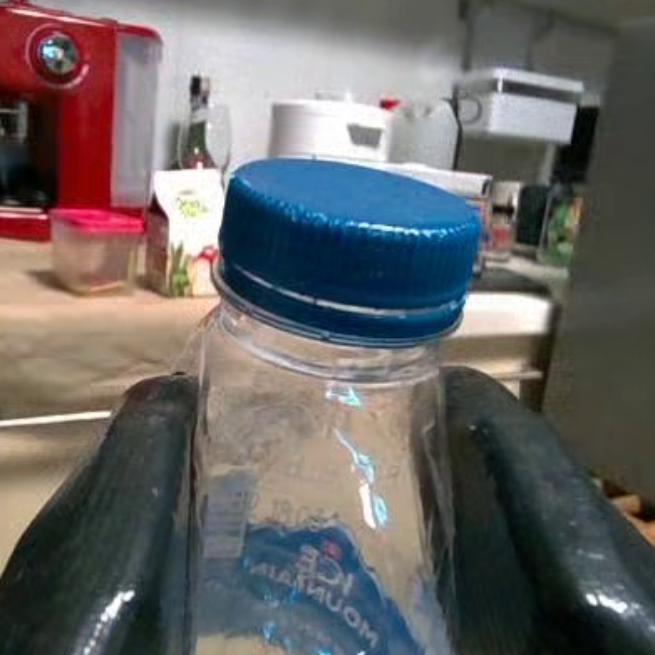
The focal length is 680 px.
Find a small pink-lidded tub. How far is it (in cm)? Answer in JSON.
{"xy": [96, 250], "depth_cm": 57.9}
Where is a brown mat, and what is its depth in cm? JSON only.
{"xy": [49, 332], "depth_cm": 53.1}
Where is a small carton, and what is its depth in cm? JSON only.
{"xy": [186, 232], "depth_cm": 61.7}
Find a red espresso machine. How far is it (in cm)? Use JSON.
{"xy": [42, 116], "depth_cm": 83.9}
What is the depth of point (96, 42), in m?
0.794
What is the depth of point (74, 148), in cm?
82.4
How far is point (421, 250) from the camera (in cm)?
7.0
